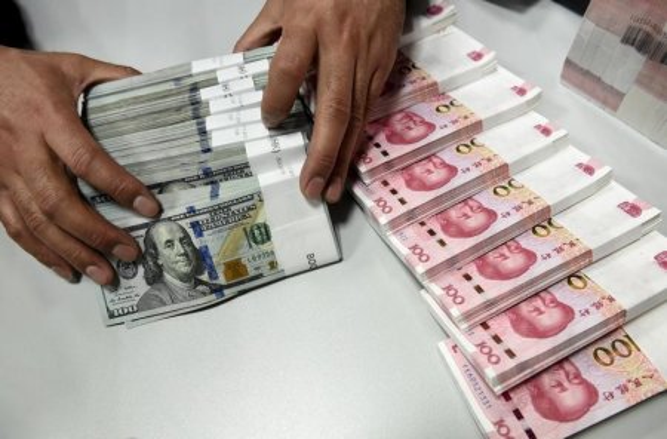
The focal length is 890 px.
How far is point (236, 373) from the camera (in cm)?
58.2
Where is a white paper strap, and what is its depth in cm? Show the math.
Pixel: (217, 63)
Edge pixels: (191, 67), (242, 57)
Size in pixels = sqrt((242 - 191)**2 + (67 - 57)**2) = 52 px
Real size ~ 3.6 cm
Depth = focal length * real size / size in pixels = 890 * 3.6 / 52 = 61.6 cm
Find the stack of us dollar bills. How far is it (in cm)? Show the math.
Pixel: (205, 187)
Edge pixels: (193, 63), (220, 300)
Size in pixels = sqrt((220 - 193)**2 + (300 - 63)**2) = 239 px
Real size ~ 16.3 cm
Depth = focal length * real size / size in pixels = 890 * 16.3 / 239 = 60.7 cm
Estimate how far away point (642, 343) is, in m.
0.554
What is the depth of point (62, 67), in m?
0.620
